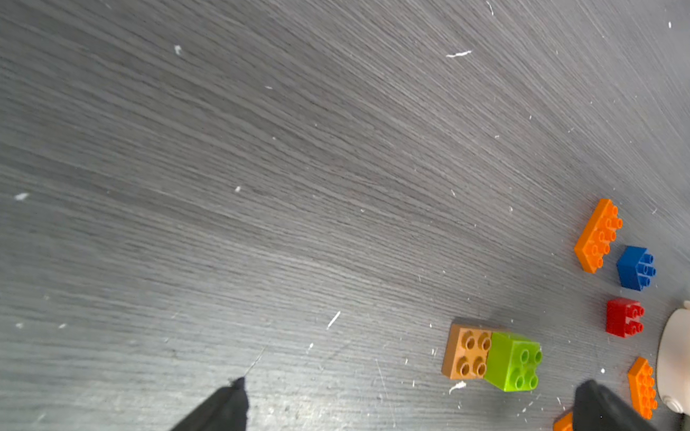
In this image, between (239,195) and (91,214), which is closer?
(91,214)

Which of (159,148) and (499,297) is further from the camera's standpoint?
(499,297)

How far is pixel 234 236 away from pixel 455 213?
0.138 meters

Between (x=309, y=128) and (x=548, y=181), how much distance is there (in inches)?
8.29

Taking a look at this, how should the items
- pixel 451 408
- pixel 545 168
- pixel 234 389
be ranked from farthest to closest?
1. pixel 545 168
2. pixel 451 408
3. pixel 234 389

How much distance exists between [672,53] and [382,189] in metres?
0.455

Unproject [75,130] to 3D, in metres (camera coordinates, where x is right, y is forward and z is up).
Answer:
(-0.097, 0.148, 0.030)

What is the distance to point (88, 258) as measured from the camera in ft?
0.500

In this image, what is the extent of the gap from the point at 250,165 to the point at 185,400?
101 millimetres

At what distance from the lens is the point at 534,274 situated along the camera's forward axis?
10.82 inches

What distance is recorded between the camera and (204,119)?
0.166 meters

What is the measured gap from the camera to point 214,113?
167 millimetres

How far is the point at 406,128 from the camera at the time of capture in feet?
0.692

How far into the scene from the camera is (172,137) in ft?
0.528

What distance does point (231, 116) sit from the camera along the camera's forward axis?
0.558 ft

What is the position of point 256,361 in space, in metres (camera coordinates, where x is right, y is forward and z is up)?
(-0.041, 0.182, -0.065)

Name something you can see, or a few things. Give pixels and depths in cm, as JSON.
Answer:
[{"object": "blue brick", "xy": [636, 268], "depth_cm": 32.1}, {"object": "red brick", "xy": [625, 317], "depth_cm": 31.5}]

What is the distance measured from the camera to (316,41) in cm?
18.4
